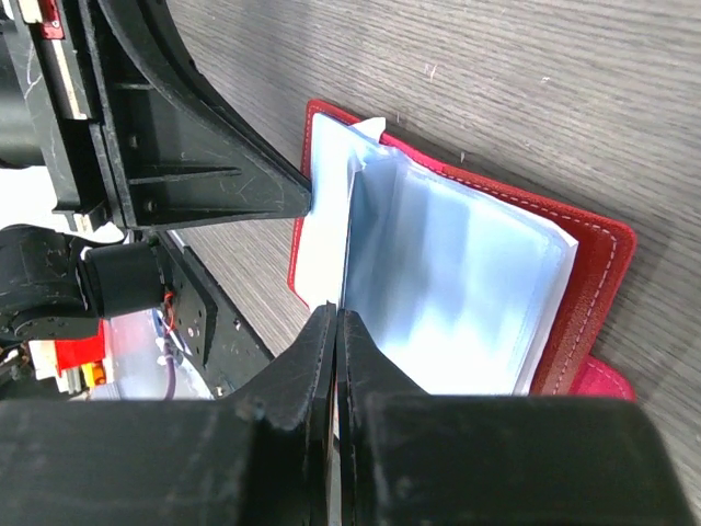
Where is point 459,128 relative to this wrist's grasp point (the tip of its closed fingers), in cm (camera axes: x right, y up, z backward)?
(4.2, 6.3, -1.3)

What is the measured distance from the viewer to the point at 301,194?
0.217 meters

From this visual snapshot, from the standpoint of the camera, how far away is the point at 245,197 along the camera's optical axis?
0.713 feet

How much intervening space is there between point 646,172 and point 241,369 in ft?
0.975

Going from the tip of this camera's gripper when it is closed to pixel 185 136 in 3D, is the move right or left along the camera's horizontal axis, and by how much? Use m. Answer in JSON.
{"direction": "left", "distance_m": 0.065}

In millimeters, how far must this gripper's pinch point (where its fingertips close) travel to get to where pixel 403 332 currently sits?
42

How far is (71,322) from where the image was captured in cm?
36.1

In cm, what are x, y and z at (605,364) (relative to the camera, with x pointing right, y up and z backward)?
(7.4, -2.9, -13.7)

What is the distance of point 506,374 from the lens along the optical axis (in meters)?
0.147

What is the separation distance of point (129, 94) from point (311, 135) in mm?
79

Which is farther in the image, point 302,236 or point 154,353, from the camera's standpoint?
point 154,353

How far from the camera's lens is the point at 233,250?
326mm

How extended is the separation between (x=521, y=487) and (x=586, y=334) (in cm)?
11.8

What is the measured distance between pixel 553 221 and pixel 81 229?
0.178 metres

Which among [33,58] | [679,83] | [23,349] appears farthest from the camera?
[23,349]

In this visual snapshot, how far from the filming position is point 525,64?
0.140m

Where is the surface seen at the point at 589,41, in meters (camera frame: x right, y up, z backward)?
(0.063, 0.059, -0.125)

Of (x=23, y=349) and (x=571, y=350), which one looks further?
(x=23, y=349)

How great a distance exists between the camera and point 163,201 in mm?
216

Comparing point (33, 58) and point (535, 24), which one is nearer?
point (535, 24)

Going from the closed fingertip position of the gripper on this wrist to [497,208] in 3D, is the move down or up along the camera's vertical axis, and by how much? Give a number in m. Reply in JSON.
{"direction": "up", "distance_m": 0.033}

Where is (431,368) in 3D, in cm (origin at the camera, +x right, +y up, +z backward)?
(3.0, -3.9, -17.5)

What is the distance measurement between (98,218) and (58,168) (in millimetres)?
24

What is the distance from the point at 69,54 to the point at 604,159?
7.08 inches

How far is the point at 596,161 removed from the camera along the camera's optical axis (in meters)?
0.129

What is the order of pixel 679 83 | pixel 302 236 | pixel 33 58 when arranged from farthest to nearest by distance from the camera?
1. pixel 302 236
2. pixel 33 58
3. pixel 679 83

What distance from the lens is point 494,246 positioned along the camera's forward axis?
0.138 meters
